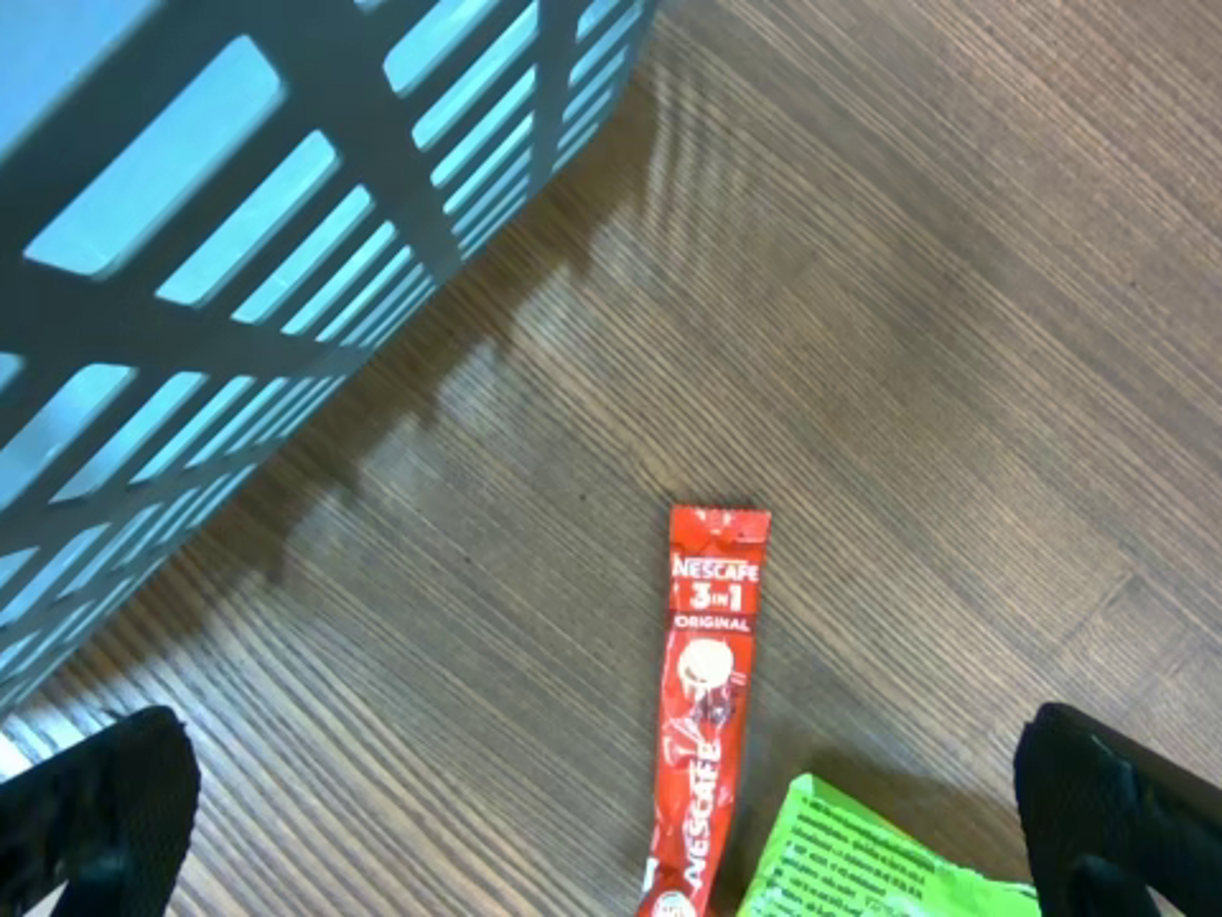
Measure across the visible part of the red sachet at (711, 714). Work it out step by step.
Physical size ≈ 2.8 cm
Edge pixels: (661, 709), (745, 718)
Size in the image = √((745 - 661)² + (718 - 709)²) = 84 px
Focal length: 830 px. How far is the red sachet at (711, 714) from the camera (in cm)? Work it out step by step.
Distance from the camera = focal length × physical size / size in the image = 830 × 2.8 / 84 = 27.7 cm
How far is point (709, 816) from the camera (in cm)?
27.5
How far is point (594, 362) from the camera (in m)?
0.289
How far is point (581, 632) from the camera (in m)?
0.290
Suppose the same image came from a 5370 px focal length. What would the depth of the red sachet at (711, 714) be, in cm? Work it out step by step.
Distance from the camera = focal length × physical size / size in the image = 5370 × 2.8 / 84 = 179.0 cm
